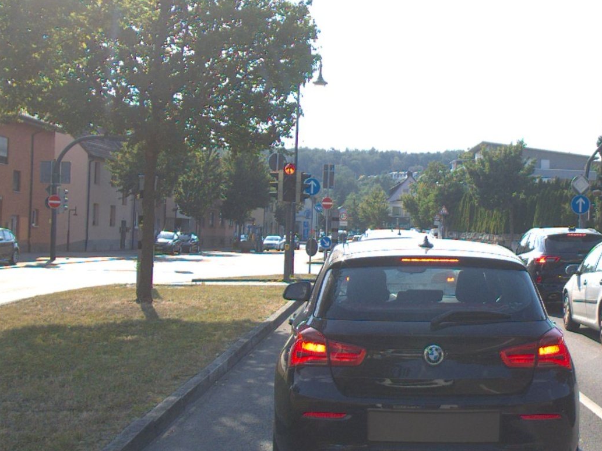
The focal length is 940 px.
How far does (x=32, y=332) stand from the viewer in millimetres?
13031

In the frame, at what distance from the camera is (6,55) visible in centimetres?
693

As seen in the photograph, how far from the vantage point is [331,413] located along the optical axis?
15.8 ft

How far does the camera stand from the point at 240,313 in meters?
16.1

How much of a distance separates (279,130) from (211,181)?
60.5 m

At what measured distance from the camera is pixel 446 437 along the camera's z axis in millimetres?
4845

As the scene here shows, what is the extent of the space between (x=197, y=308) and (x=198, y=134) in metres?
3.17

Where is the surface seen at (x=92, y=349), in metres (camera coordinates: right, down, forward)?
(-2.40, 1.37, 11.18)

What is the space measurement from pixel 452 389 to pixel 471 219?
235 feet

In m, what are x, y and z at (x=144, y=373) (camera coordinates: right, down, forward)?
(-1.48, 1.35, 9.16)

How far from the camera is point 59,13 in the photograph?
20.8ft

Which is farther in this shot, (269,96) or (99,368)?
(269,96)

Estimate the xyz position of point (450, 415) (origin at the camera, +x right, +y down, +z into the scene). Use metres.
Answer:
(0.79, 0.96, 4.94)

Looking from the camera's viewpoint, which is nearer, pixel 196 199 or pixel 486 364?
pixel 486 364

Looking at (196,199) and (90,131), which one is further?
(196,199)

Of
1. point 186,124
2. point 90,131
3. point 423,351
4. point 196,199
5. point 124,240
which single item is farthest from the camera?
point 196,199

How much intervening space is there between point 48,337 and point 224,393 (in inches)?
177

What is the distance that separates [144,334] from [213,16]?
5320mm

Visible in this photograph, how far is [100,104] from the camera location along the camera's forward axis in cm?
1577

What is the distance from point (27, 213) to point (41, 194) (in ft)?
7.45

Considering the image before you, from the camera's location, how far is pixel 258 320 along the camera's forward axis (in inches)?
587

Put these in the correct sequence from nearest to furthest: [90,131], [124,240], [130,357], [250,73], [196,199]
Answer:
[130,357], [250,73], [90,131], [124,240], [196,199]

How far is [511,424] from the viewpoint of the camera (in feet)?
15.8
